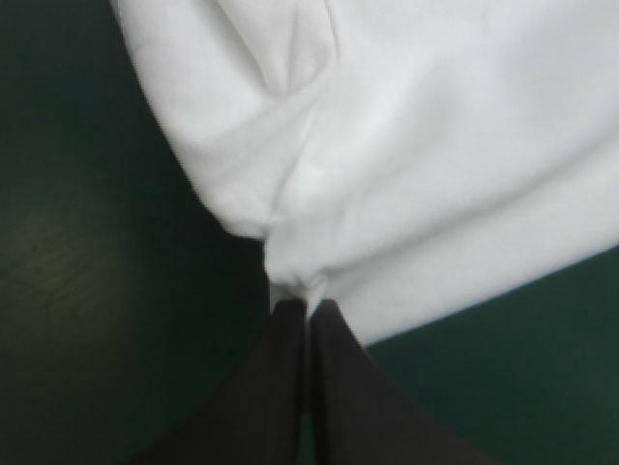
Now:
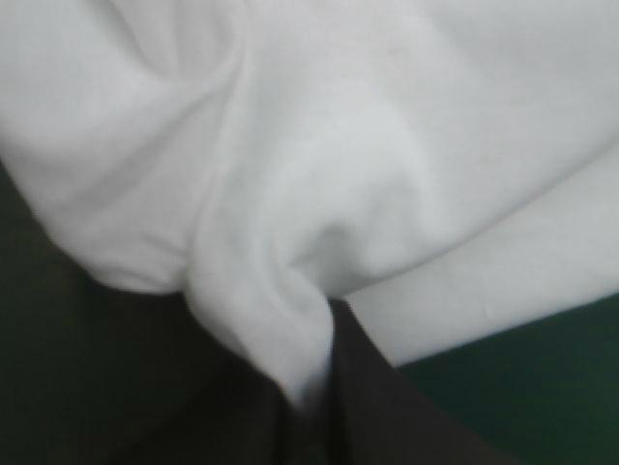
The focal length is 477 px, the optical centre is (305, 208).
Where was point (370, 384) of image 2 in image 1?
on the gripper
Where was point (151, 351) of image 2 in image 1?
[259, 321]
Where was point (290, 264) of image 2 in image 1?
[362, 248]
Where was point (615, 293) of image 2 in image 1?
[569, 260]
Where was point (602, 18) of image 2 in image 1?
[543, 82]
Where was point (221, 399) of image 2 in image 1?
on the gripper
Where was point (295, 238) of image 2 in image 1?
[364, 231]
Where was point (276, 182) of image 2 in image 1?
[350, 195]
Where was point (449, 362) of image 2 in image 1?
[463, 316]
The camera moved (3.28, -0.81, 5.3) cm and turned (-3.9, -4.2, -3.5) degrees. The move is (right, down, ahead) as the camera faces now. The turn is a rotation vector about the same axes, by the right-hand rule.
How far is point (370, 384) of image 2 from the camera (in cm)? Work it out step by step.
Same point in image 1: it moves with the camera, so can't triangulate
Depth by eye ≈ 8.0 cm
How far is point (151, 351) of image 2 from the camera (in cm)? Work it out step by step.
Same point in image 1: (259, 321)
Lens distortion: small
With the camera's turn undone = (259, 321) rotated by (3.9, 4.2, 3.5) degrees = (289, 285)
Parallax in x = 289 − 151 = 138 px
Pixels from centre = 289 − 305 = -16 px
Depth = (focal length × move right − pixels from centre × move ahead) / parallax = (477 × 3.28 − (-16) × 5.3) / 138 = (1564.56 − (-84.8)) / 138 = 1649.36 / 138 = 12.0 cm
